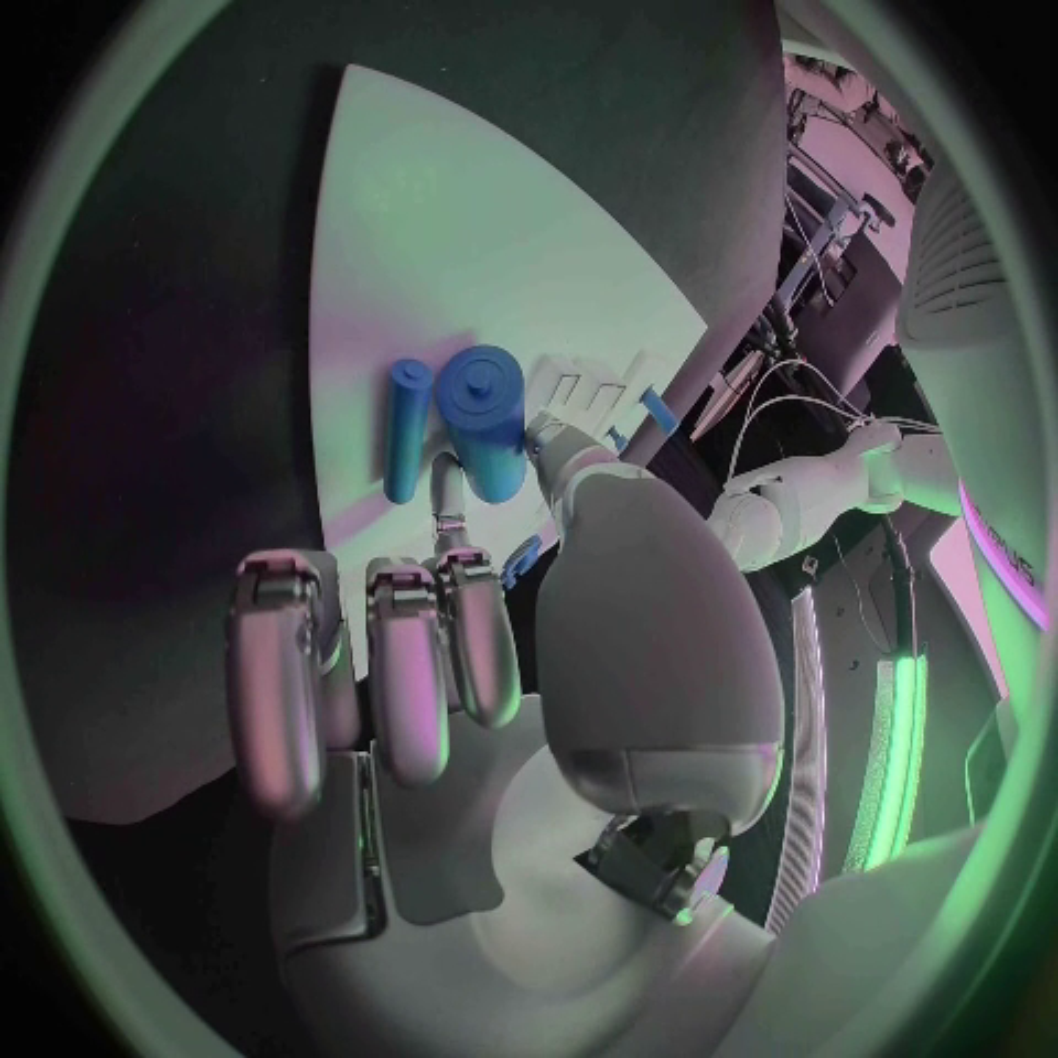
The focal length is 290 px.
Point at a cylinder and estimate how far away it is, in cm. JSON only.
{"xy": [408, 380], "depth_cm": 8.6}
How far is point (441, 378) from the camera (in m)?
0.11
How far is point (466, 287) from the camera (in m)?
0.09
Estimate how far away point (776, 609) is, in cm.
202.6
